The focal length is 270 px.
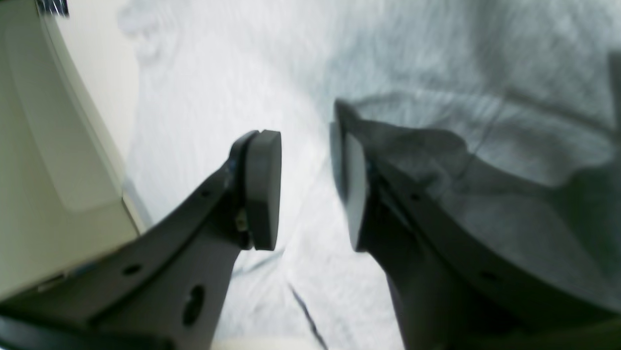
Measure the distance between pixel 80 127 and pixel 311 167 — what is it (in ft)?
2.171

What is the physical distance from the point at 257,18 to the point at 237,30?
2.3 centimetres

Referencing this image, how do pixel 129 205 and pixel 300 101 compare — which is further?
pixel 129 205

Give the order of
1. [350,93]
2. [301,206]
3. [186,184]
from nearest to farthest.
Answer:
[350,93] → [301,206] → [186,184]

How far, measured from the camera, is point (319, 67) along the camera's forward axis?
156mm

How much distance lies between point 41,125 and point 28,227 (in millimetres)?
210

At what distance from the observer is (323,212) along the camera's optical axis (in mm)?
194

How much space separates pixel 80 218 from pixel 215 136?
0.522m

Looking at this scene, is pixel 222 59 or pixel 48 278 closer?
pixel 222 59

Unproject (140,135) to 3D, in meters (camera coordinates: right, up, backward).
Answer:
(-0.247, 0.057, -0.393)

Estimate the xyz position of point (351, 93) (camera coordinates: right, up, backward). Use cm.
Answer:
(2.2, 4.4, -14.8)

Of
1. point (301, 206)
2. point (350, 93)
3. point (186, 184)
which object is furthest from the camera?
point (186, 184)

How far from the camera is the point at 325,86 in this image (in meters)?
0.157

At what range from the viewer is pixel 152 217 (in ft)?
1.646

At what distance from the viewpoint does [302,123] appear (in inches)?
6.98

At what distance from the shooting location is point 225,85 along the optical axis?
0.220m

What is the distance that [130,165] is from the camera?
479 mm

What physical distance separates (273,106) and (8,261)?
0.642m

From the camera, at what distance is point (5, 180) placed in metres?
0.506

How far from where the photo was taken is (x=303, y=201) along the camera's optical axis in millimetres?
203

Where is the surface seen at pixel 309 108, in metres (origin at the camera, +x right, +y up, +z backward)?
(-0.001, 0.042, -0.170)

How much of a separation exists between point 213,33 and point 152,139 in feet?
0.717

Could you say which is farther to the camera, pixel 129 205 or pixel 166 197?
pixel 129 205
